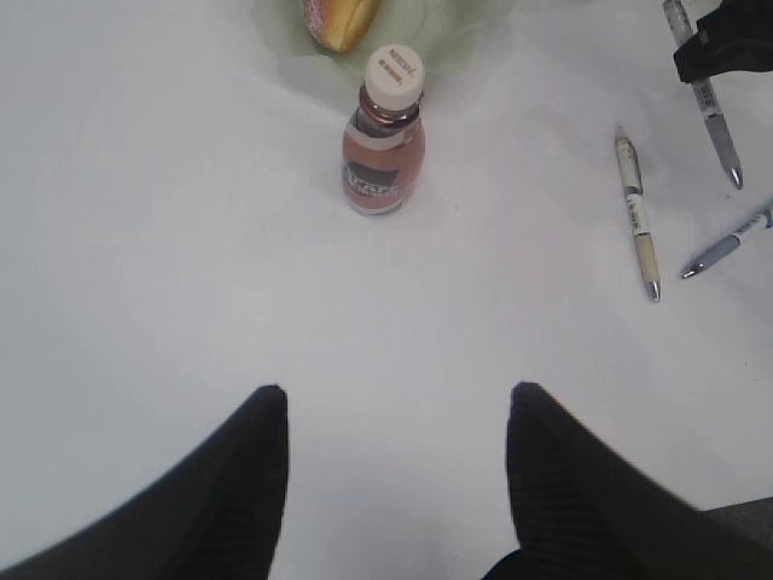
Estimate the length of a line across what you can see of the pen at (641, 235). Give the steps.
Actual size ≈ 15.0 cm
Edge pixels: (621, 126), (654, 301)
Apparent size = √((654 − 621)² + (301 − 126)²) = 178 px
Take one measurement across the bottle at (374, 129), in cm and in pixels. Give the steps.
Actual size ≈ 4.9 cm
Edge pixels: (346, 128), (423, 131)
Apparent size = √((423 − 346)² + (131 − 128)²) = 77 px
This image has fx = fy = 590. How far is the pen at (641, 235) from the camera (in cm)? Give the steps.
Depth = focal length × actual size ÷ apparent size = 590 × 15.0 ÷ 178 = 49.7 cm
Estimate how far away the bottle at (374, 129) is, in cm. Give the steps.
Depth = focal length × actual size ÷ apparent size = 590 × 4.9 ÷ 77 = 37.5 cm
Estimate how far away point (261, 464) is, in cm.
9.8
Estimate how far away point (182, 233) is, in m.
0.46
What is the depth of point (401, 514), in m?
0.42
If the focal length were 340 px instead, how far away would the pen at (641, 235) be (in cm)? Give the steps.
Depth = focal length × actual size ÷ apparent size = 340 × 15.0 ÷ 178 = 28.7 cm
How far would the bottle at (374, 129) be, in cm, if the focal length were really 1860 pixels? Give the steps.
Depth = focal length × actual size ÷ apparent size = 1860 × 4.9 ÷ 77 = 118.4 cm
